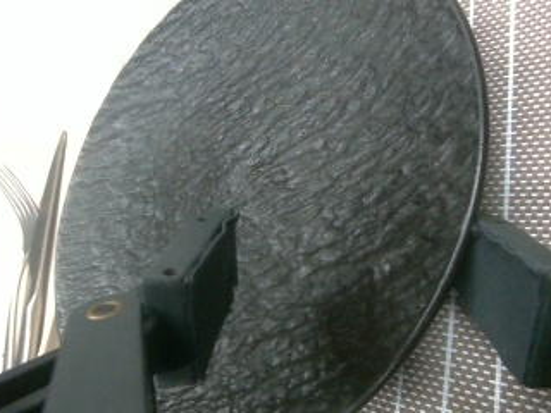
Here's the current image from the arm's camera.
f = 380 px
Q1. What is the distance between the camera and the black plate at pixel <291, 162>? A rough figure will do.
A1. Approximately 6 inches.

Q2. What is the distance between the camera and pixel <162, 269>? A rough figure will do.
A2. Approximately 3 inches.

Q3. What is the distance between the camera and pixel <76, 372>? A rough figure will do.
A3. Approximately 2 inches.

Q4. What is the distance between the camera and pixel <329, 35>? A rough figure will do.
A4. Approximately 6 inches.

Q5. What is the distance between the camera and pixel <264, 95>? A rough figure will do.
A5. Approximately 6 inches.

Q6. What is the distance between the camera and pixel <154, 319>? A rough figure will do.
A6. Approximately 3 inches.

